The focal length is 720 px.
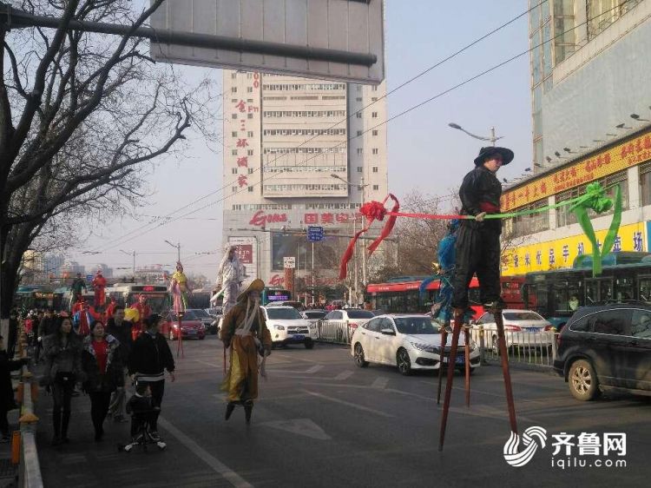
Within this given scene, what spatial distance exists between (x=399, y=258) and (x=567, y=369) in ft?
134

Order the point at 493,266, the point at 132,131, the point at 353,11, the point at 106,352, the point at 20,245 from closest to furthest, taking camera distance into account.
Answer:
the point at 493,266, the point at 106,352, the point at 353,11, the point at 132,131, the point at 20,245

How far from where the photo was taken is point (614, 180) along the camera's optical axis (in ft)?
112

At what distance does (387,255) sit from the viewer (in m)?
63.5

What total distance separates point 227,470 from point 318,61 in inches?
298

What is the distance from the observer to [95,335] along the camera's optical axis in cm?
1068

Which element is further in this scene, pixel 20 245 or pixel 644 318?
pixel 20 245

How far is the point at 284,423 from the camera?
10.4 m

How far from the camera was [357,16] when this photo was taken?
12.9 m

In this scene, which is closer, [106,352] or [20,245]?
[106,352]

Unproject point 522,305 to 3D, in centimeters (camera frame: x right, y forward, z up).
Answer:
(818, 3006, -255)

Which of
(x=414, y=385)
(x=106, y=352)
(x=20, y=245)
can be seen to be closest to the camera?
(x=106, y=352)

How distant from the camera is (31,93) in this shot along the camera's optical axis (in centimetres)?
1210

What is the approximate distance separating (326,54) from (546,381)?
8646mm

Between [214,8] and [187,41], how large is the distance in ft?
2.30

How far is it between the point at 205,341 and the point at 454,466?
99.8ft

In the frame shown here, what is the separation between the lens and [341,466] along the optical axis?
7629mm

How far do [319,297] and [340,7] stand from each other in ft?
208

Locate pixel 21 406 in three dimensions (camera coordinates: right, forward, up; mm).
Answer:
(-4420, 10500, -2364)

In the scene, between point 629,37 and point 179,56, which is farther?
point 629,37

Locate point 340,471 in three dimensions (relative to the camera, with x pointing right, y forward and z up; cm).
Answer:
(16, 744, -234)

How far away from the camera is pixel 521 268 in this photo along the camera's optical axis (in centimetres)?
4428

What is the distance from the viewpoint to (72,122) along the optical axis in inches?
528
